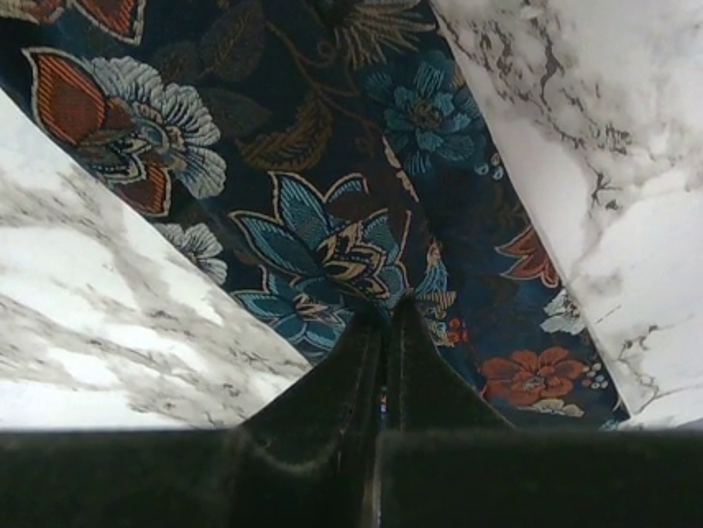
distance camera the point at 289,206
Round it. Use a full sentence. As far as I can tell, the point at 289,206 is 0.13 m from the camera.
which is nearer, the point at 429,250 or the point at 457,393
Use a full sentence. Comparing the point at 429,250 with the point at 457,393, the nearer to the camera is the point at 457,393.
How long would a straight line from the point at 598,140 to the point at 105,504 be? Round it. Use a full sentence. The point at 105,504 lies at a distance from the point at 598,140 of about 0.13 m.
